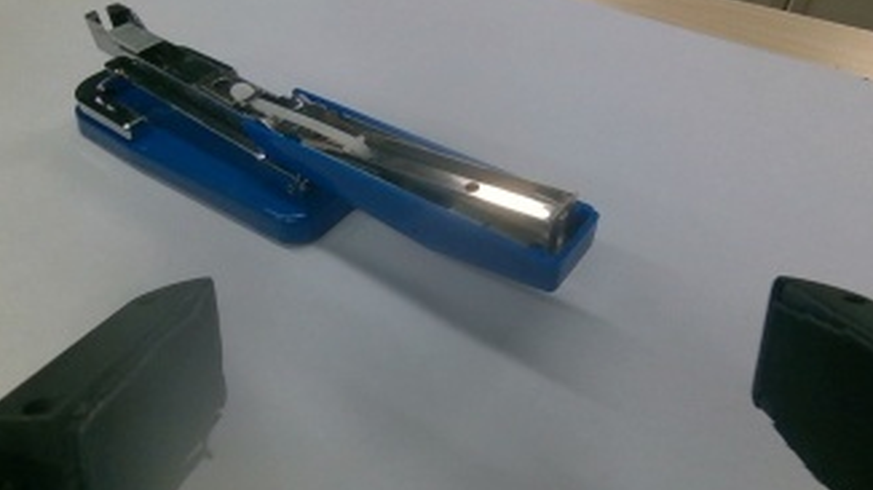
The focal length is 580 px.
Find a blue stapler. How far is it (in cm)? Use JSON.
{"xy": [287, 161], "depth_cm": 18.5}
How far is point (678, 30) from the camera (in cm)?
28.6
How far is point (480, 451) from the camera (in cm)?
14.2
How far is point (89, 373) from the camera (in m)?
0.063
